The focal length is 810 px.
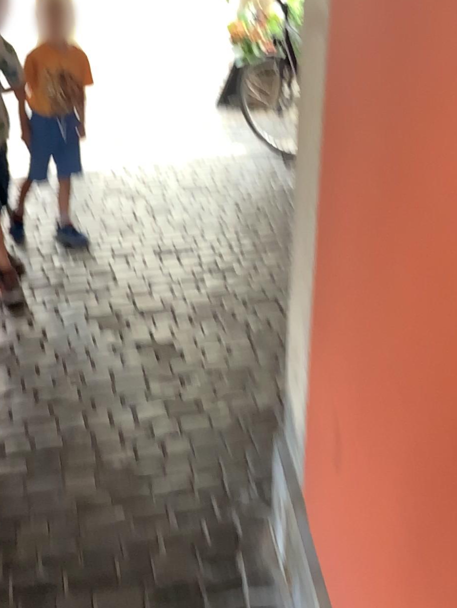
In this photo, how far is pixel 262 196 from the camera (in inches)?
183

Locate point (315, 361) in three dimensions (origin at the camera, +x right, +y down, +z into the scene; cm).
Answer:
(16, 11, 148)

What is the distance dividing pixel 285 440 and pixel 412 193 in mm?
1046

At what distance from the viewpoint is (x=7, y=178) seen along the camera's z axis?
3342mm

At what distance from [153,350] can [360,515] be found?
5.92 ft

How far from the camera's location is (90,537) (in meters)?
2.03

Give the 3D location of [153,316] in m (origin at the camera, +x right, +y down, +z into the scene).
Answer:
(-0.30, 0.05, 3.23)

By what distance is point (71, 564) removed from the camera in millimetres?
1945

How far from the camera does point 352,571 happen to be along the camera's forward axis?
1.30 meters

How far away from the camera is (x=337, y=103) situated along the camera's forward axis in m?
1.26

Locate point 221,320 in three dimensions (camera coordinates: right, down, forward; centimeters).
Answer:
(-3, 7, 320)

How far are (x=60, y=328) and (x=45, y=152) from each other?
0.92m

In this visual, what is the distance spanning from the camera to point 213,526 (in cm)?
209

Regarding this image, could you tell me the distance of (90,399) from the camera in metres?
2.65

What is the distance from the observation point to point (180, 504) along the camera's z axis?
2.17m

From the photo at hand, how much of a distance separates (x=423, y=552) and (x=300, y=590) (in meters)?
0.68
